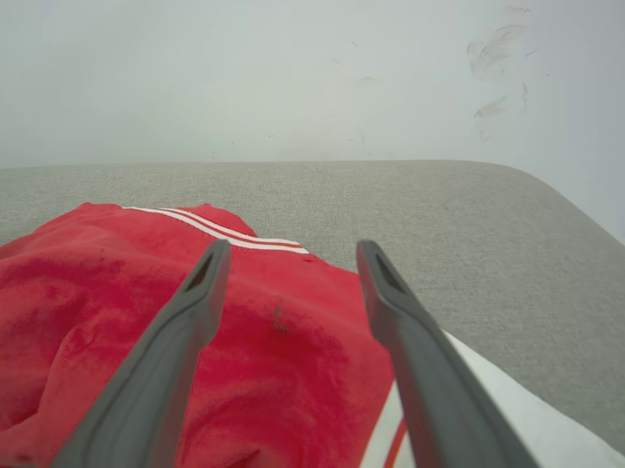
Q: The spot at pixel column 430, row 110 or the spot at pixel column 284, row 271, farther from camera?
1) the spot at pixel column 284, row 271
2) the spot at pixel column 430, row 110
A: 2)
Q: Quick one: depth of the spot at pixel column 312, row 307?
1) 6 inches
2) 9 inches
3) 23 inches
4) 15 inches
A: 1)
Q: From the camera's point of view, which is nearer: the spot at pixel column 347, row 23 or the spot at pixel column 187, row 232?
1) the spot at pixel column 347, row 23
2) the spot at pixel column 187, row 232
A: 2)
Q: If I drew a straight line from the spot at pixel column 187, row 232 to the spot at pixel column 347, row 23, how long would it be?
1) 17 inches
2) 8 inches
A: 1)
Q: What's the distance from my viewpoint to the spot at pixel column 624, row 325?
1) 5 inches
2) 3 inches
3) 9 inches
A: 3)
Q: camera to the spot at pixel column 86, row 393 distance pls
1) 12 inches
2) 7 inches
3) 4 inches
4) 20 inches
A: 3)
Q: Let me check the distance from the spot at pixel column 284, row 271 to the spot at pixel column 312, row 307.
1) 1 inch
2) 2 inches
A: 2)
